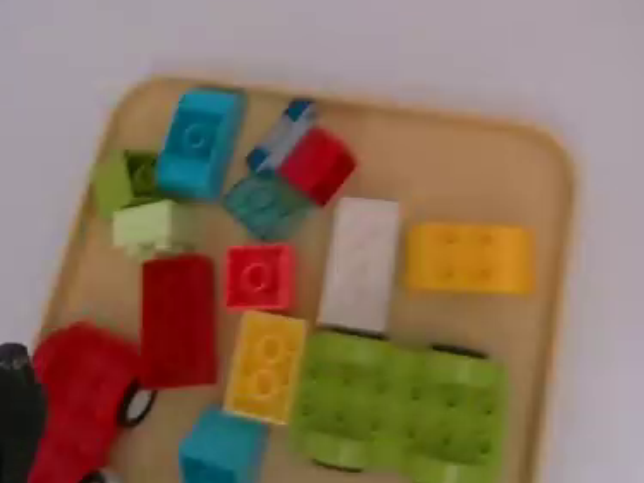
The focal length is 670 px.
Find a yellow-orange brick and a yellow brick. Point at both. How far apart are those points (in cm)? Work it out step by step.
Yellow-orange brick: at (267, 366), depth ≈ 32.1 cm
Yellow brick: at (469, 258), depth ≈ 31.9 cm
Gap across the image ≈ 11.0 cm
Depth gap = 32.1 - 31.9 = 0.2 cm
Straight-line distance = √(gap across the image² + depth gap²) = √(11.0² + 0.2²) = 11.0 cm
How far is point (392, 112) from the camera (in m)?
0.367
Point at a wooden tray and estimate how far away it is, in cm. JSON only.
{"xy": [543, 241], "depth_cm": 33.3}
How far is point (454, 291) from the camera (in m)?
0.334
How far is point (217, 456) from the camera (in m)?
0.309
